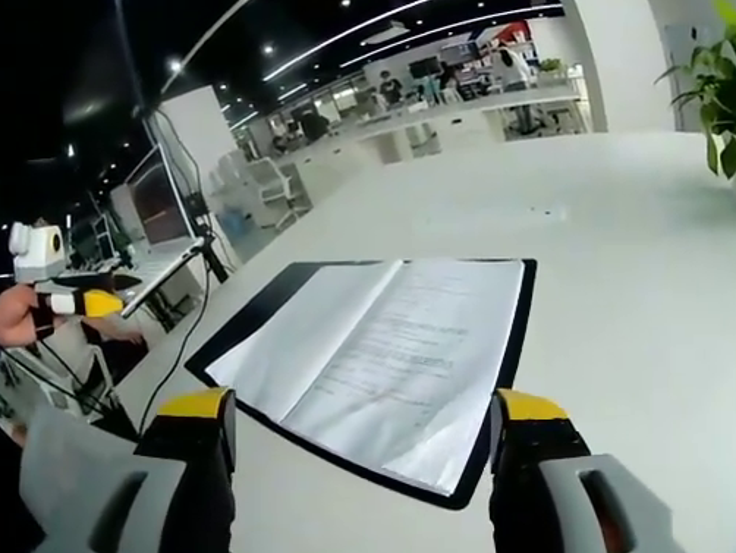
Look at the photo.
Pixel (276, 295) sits 22.0 in from the camera.
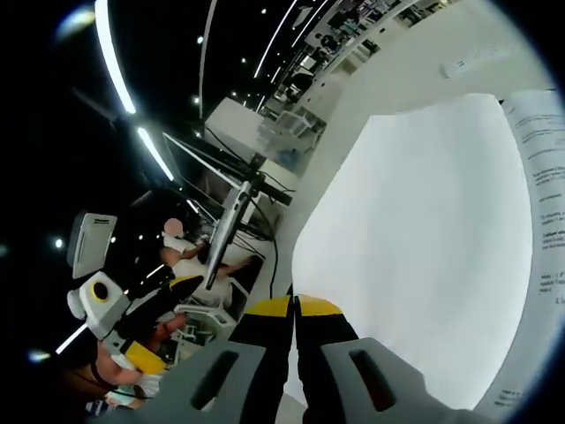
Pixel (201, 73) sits 95.7 in from the camera.
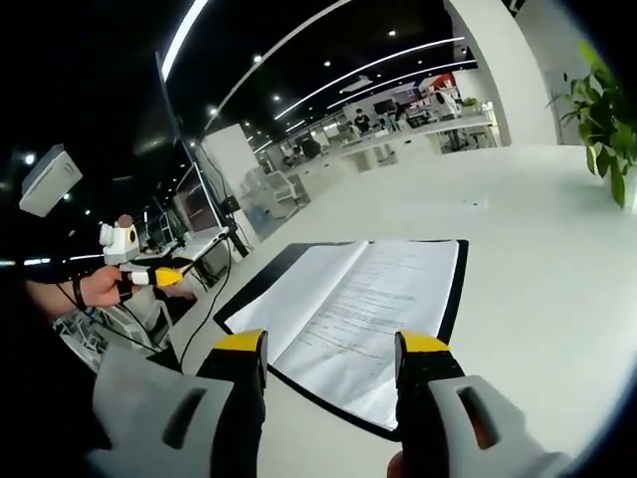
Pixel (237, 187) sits 160.5 in from the camera.
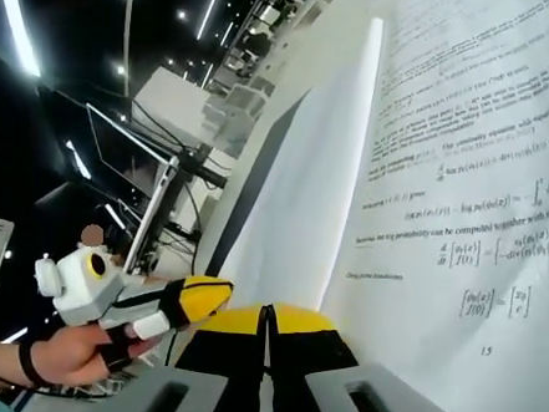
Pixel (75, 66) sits 93.0 in from the camera.
